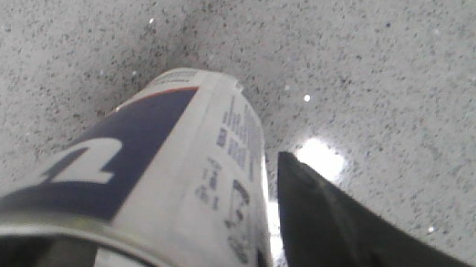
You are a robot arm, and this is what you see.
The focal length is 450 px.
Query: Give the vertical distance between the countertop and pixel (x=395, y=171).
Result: 0mm
